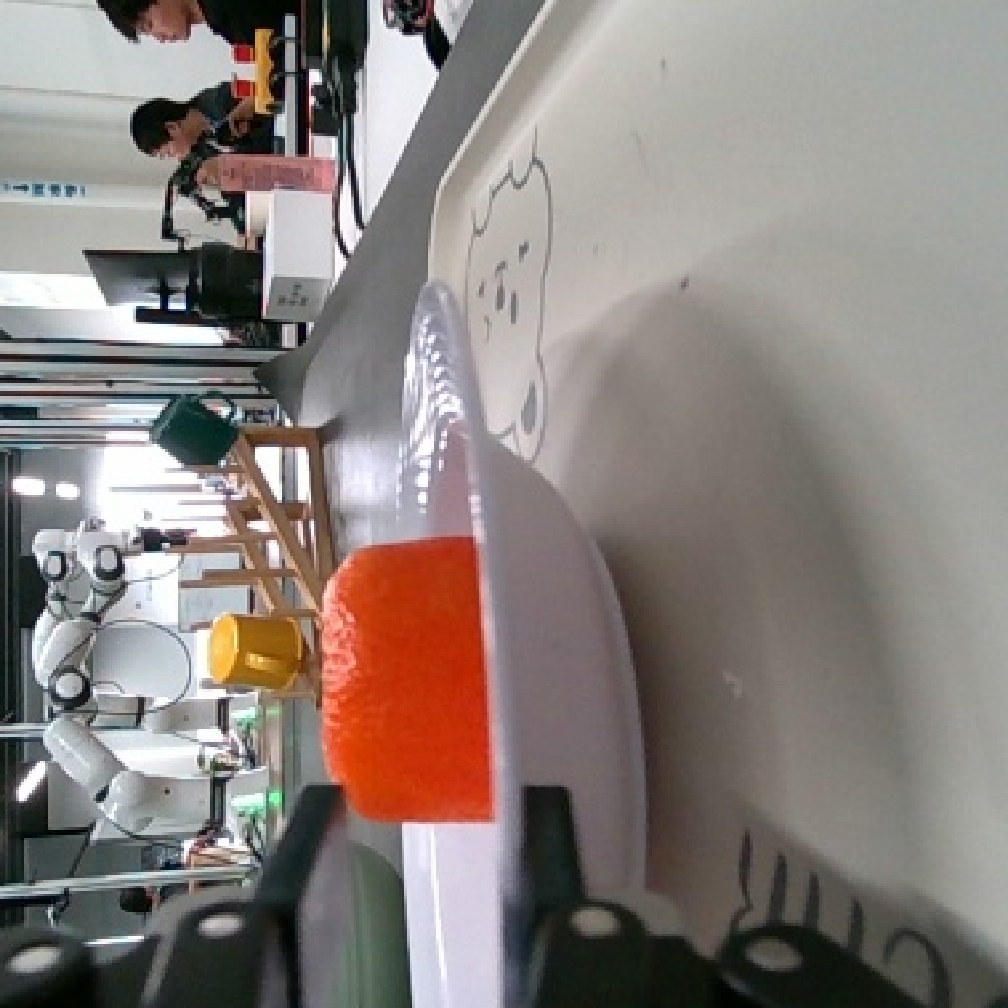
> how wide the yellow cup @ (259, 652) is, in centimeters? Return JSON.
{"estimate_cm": 9.0}
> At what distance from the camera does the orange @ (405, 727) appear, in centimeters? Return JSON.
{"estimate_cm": 20.0}
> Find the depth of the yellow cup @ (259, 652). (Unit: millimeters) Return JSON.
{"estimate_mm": 958}
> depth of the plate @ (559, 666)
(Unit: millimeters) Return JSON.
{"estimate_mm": 171}
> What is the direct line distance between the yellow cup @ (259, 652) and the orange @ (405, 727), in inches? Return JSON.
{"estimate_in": 31.0}
